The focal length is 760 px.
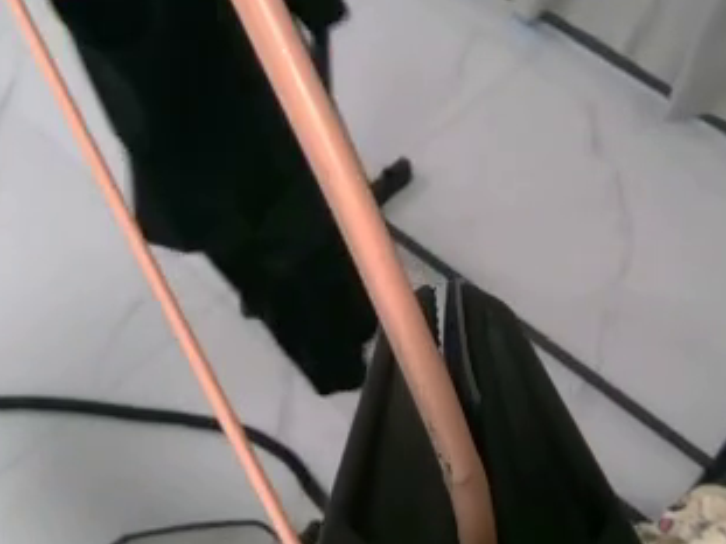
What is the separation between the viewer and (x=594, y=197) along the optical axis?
1.381m

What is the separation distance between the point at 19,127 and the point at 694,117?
1271mm

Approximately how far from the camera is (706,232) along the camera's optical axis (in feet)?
4.405

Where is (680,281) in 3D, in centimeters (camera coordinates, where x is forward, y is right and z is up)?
(128.9, 54.2, -1.7)

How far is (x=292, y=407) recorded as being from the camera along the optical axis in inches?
45.47

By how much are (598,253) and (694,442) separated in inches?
14.15

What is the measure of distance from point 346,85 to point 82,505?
2.960 feet

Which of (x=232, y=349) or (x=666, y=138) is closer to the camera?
(x=232, y=349)

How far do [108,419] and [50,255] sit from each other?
0.328 metres

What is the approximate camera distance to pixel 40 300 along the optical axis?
1242 millimetres

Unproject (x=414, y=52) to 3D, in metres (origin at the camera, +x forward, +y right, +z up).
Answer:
(1.574, 0.103, 0.440)

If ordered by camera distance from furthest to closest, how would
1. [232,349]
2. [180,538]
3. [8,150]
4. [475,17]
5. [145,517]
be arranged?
[475,17]
[8,150]
[232,349]
[145,517]
[180,538]

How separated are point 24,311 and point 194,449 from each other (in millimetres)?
375

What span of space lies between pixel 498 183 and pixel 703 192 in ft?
1.234

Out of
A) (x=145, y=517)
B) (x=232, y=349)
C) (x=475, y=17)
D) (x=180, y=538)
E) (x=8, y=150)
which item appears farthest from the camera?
(x=475, y=17)

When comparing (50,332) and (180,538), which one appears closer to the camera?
(180,538)

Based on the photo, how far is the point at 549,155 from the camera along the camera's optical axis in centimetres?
143.4

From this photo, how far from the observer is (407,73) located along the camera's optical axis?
5.060 ft

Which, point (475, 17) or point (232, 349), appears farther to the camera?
point (475, 17)

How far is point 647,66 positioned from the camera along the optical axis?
4.952 feet

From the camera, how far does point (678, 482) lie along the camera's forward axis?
1094mm

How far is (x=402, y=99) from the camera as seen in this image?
1505 mm

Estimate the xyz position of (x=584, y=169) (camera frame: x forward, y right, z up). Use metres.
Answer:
(1.417, 0.409, 0.188)
